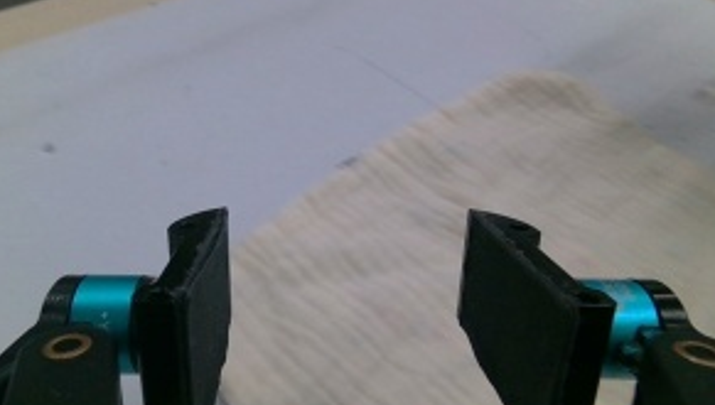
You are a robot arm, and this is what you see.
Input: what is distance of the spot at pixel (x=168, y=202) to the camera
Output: Estimated at 9.5 inches.
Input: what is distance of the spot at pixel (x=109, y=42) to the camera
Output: Estimated at 12.6 inches.
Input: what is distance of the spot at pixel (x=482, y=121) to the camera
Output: Estimated at 13.2 inches.
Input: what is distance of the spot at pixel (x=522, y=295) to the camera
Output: Estimated at 3.4 inches.
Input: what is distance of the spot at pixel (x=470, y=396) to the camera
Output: Estimated at 8.1 inches.
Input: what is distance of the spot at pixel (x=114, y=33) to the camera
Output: Estimated at 12.9 inches.
